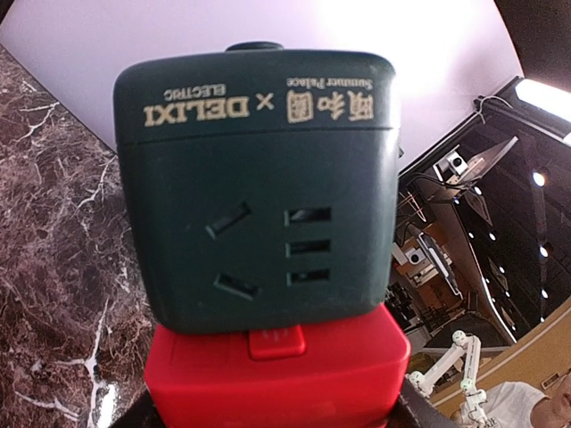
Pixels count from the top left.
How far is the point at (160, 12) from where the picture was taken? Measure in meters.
0.492 m
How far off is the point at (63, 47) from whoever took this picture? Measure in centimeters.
48.7 cm
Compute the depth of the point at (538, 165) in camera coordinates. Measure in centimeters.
260.9 cm
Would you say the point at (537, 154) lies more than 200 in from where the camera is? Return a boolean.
false
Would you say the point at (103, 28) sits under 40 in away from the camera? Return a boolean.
true
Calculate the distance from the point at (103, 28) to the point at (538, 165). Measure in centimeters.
398.8 cm
